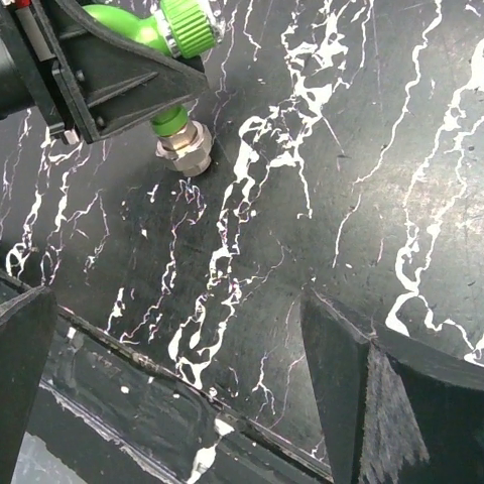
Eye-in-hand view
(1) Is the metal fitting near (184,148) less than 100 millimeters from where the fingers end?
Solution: no
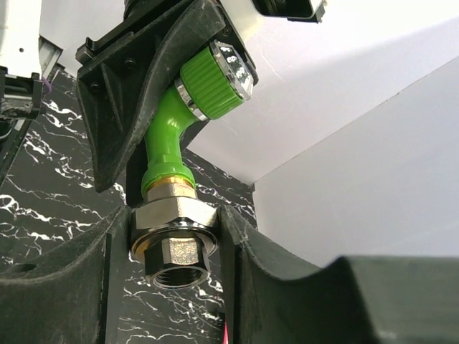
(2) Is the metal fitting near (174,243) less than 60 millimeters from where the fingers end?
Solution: yes
